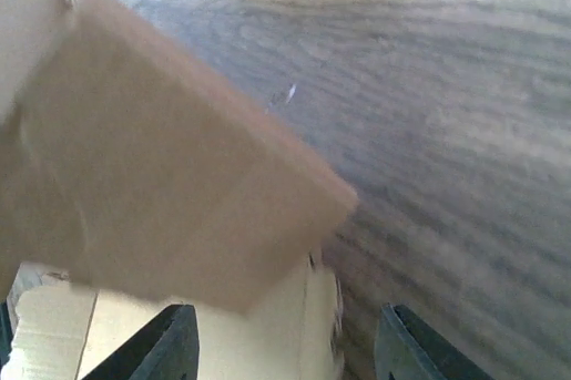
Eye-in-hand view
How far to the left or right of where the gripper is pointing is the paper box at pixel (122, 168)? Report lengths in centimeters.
4.1 centimeters left, more or less.
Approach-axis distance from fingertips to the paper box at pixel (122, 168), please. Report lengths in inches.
1.0 inches from the fingertips.
